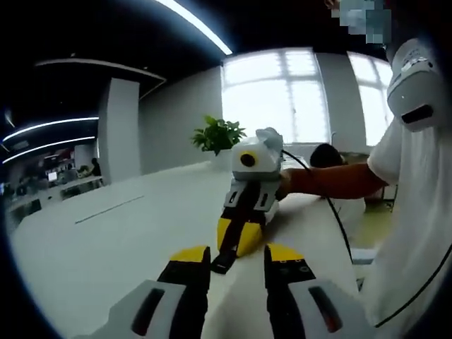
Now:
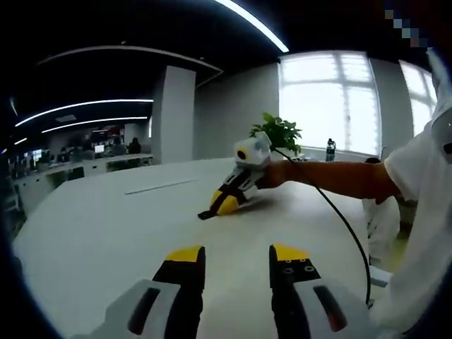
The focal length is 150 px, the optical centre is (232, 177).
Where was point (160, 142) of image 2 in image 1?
[108, 161]
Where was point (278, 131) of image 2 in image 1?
[222, 132]
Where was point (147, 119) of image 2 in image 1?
[94, 138]
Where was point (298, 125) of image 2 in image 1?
[241, 124]
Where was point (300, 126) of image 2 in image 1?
[243, 125]
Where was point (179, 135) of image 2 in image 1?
[126, 152]
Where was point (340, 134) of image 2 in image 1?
[286, 127]
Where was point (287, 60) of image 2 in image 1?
[229, 62]
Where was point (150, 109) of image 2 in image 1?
[96, 127]
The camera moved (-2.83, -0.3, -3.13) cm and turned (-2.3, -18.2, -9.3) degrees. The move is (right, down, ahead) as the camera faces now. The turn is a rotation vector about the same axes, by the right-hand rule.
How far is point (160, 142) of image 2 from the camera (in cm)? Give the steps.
Same point in image 1: (108, 161)
Lens distortion: too large to triangulate
Depth by eye ~ 274.4 cm
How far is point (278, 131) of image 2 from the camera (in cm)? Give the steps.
Same point in image 1: (222, 132)
Lens distortion: small
Without the rotation = (222, 132) rotated by (2.3, 18.2, 9.3) degrees = (279, 126)
Disparity in y = 126 - 131 = -5 px, too small to triangulate
Depth by eye ~ 90.7 cm
